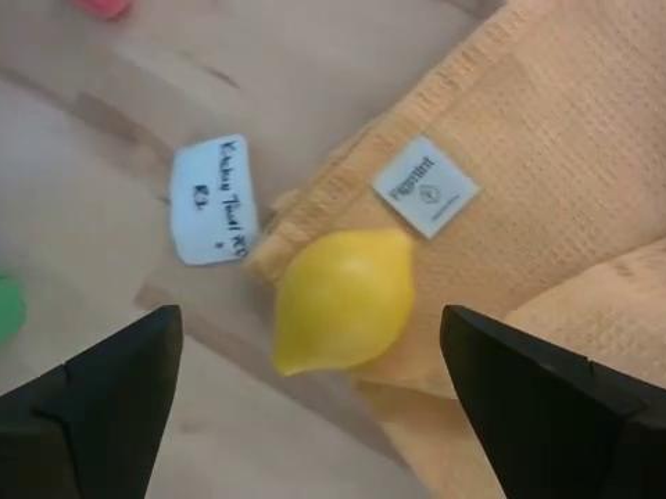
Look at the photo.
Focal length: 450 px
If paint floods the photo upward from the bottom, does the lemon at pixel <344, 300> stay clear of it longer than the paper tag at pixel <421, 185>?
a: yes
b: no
b: no
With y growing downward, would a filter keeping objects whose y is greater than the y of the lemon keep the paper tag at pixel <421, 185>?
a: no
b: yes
a: no
